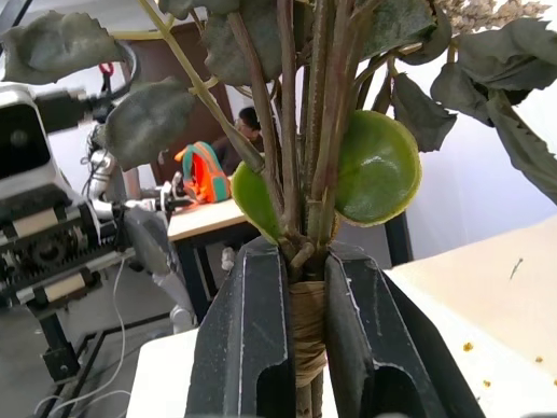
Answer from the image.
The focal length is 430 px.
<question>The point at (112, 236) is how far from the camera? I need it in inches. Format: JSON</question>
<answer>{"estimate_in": 9.7}</answer>
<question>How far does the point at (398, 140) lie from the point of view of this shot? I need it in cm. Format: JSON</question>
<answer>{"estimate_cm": 9.3}</answer>
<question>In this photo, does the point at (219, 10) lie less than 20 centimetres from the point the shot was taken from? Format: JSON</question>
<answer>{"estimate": true}</answer>
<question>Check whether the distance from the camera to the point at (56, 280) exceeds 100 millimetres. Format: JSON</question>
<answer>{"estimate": true}</answer>
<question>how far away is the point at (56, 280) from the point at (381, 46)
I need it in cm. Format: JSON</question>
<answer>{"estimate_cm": 20.0}</answer>
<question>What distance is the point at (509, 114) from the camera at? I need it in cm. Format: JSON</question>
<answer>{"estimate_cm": 10.8}</answer>
